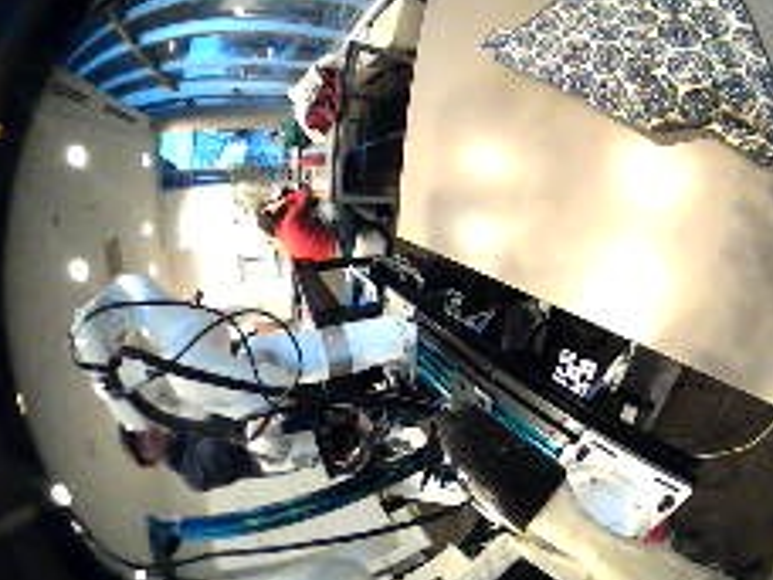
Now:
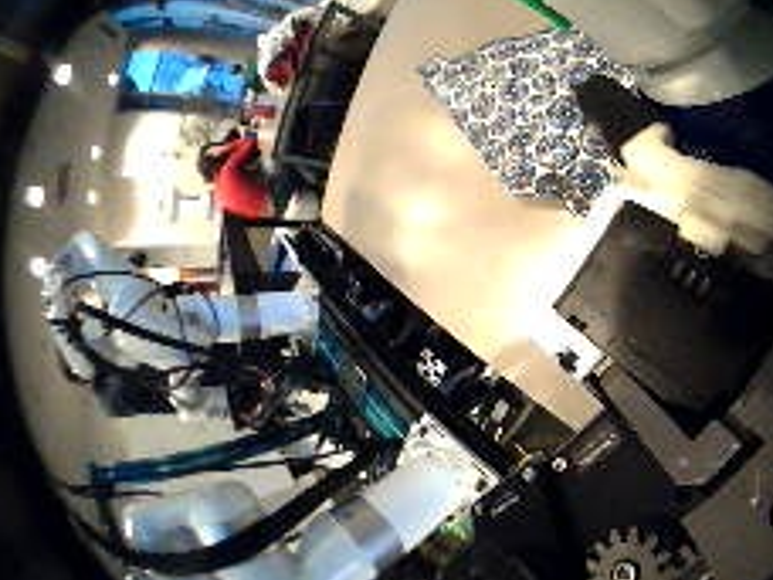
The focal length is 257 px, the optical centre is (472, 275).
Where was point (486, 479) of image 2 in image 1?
[674, 494]
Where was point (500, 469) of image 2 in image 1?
[688, 477]
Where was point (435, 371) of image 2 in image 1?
[581, 375]
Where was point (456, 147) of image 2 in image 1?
[552, 110]
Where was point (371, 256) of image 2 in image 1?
[469, 259]
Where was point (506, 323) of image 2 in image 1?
[674, 290]
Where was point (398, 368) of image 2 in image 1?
[532, 380]
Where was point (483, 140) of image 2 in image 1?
[590, 85]
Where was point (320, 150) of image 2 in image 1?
[375, 190]
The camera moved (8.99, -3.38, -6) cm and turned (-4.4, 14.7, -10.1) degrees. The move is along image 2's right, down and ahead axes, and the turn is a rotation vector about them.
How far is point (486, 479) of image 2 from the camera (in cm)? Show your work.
Same point in image 1: (674, 494)
Lens distortion: too large to triangulate
Depth ≈ 27.4 cm
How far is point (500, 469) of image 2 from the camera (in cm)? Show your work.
Same point in image 1: (688, 477)
Lens distortion: too large to triangulate
Depth ≈ 27.8 cm
